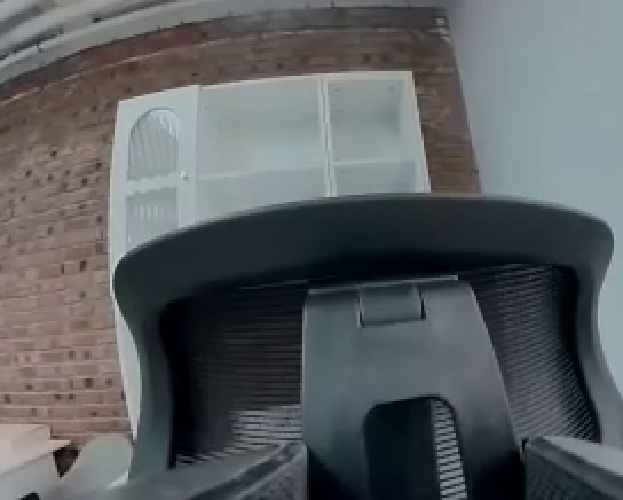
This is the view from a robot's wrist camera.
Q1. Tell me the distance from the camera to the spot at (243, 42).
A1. 5.0 feet

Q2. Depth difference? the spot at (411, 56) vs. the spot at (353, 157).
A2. 0.6 feet

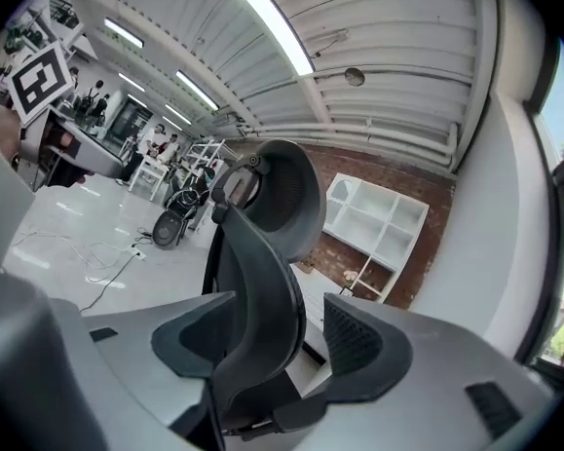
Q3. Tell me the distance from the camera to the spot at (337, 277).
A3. 5.1 feet

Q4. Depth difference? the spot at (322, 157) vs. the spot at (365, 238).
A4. 2.4 feet

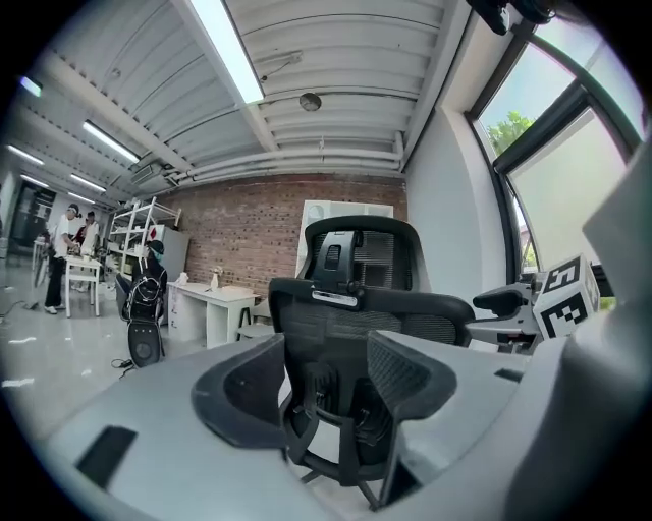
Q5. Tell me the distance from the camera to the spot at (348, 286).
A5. 0.9 feet

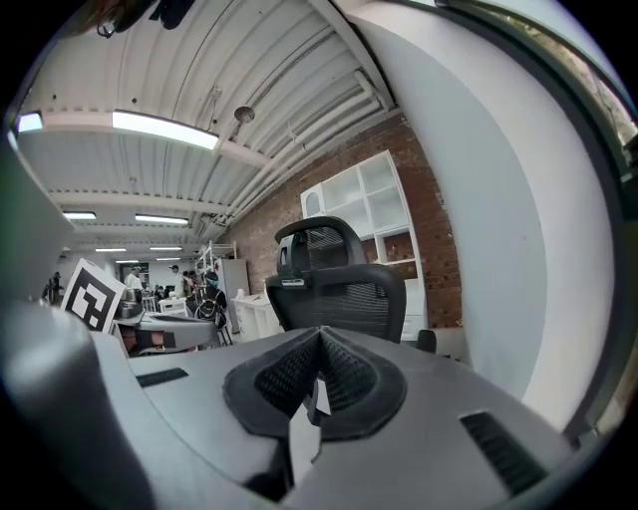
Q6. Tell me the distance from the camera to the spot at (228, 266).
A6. 8.9 feet

